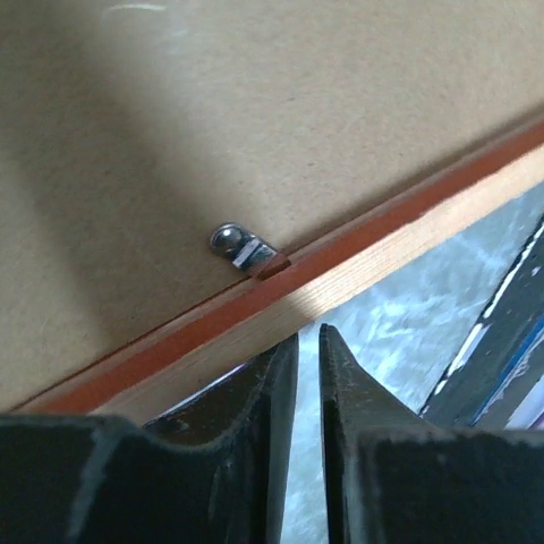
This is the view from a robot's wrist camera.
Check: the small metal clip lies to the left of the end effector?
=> Yes
